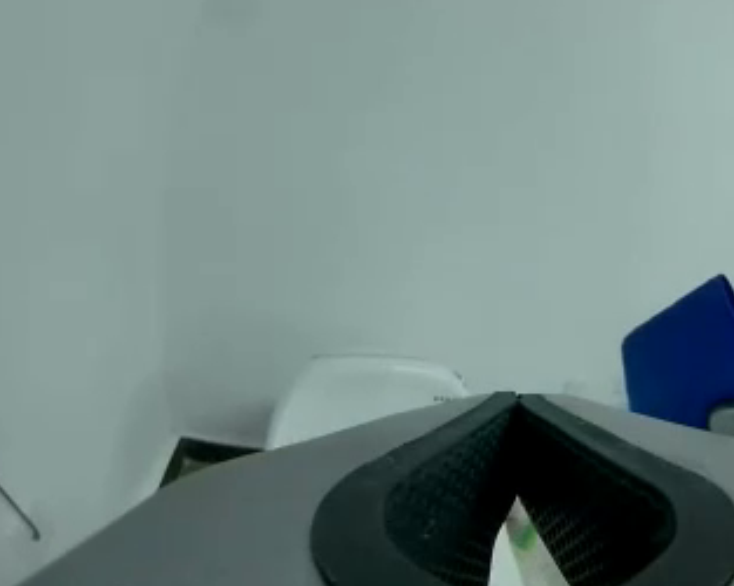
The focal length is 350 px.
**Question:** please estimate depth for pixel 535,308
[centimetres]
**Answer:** About 103.1 centimetres from the camera.

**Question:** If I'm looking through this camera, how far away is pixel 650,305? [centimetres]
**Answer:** I'd say 105.0 centimetres.

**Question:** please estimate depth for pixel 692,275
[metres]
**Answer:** 1.001 metres, roughly.

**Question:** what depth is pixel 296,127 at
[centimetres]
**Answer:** Close to 82.2 centimetres.

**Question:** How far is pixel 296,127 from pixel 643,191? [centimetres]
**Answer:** They're about 106.9 centimetres apart.

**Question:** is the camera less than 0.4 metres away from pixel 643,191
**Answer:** nope

